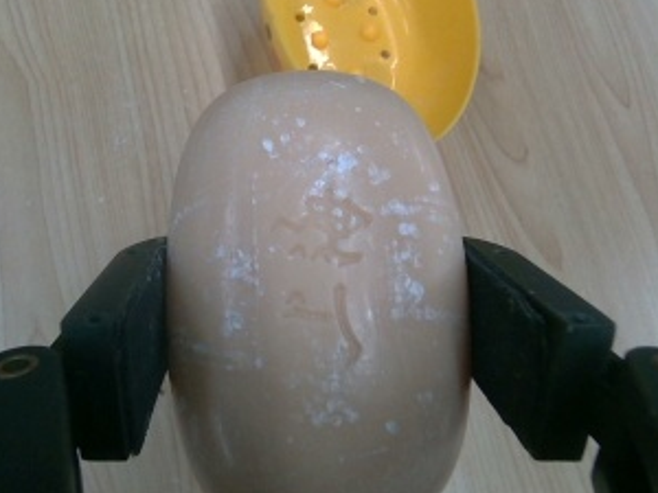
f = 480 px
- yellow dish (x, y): x=380, y=40
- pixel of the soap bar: x=316, y=290
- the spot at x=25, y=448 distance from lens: 1.9 inches
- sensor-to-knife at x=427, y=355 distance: Not in view
